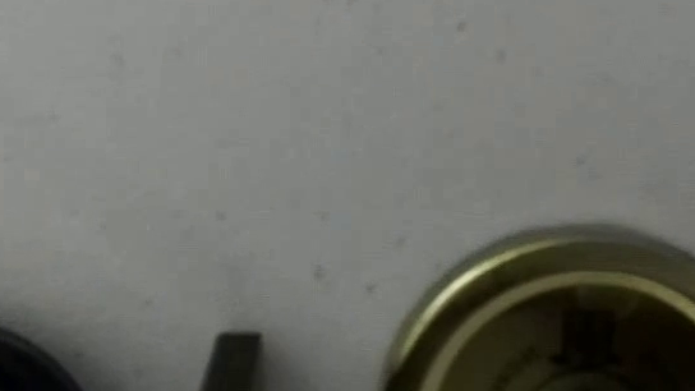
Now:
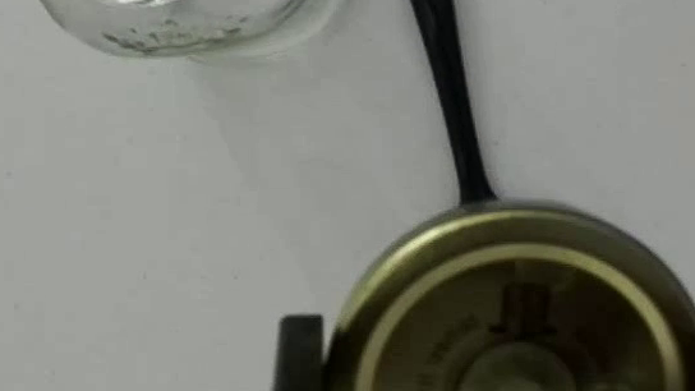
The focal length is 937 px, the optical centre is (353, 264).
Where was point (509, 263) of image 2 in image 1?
moved
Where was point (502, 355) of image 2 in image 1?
moved
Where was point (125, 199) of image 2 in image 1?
out of view
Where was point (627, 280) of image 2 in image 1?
moved
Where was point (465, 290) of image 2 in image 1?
moved
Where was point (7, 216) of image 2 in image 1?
out of view
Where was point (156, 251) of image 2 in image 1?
out of view
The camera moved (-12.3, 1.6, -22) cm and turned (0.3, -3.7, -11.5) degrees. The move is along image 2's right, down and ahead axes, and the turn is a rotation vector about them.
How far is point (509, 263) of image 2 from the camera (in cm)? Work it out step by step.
Match in image 1: it moved, so can't triangulate
Depth ≈ 15.3 cm
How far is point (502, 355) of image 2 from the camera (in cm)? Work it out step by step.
Match in image 1: it moved, so can't triangulate
Depth ≈ 15.5 cm
